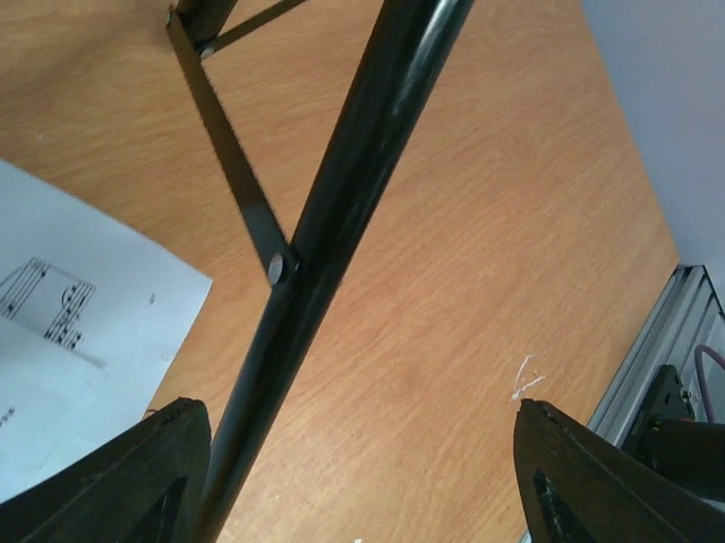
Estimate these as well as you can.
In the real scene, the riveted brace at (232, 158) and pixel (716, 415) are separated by 24.6 in, point to point.
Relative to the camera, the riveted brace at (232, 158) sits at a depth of 4.6 in.
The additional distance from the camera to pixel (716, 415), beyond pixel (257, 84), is 10.7 in.
